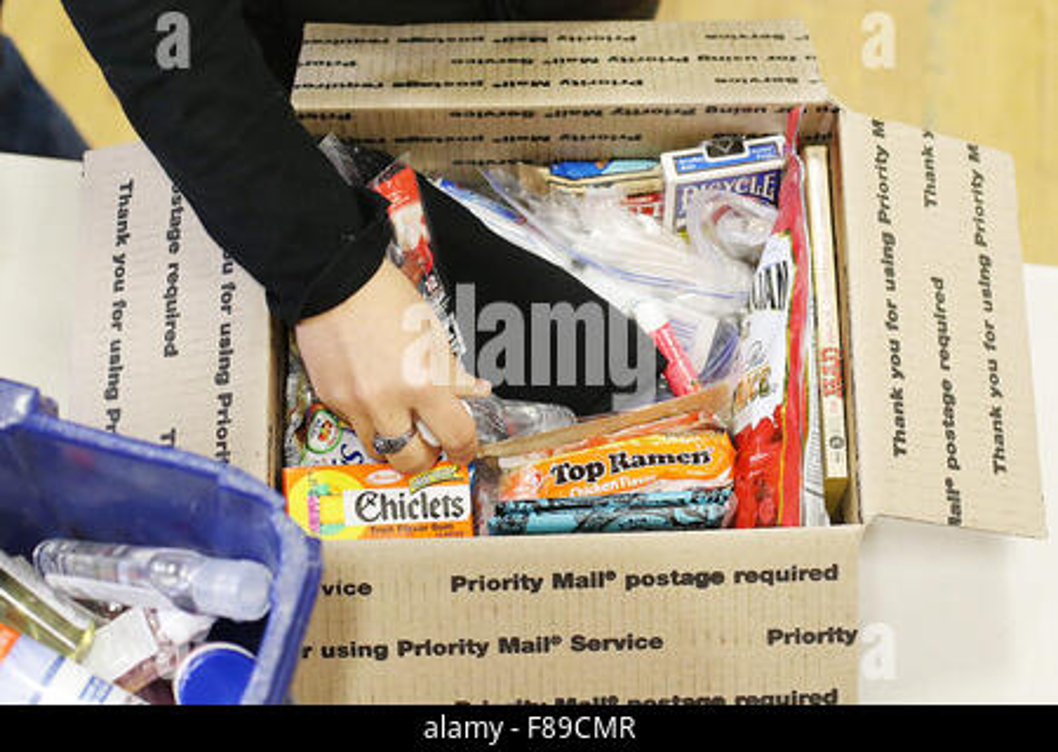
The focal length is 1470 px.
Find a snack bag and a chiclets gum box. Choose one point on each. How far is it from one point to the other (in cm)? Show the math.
Snack bag: pixel (777, 367), depth ≈ 87.6 cm
Chiclets gum box: pixel (379, 501), depth ≈ 86.5 cm
Gap in the image plane ≈ 24.8 cm
Depth gap = 87.6 - 86.5 = 1.1 cm
Straight-line distance = sqrt(gap in the image plane^2 + depth gap^2) = sqrt(24.8^2 + 1.1^2) = 24.8 cm
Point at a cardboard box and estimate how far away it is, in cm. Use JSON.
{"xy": [657, 579], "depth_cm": 78.0}
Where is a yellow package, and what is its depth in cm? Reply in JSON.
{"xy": [626, 468], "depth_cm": 87.2}
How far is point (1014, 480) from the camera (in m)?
0.821
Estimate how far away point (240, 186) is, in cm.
75.6
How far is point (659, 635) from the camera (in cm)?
78.4
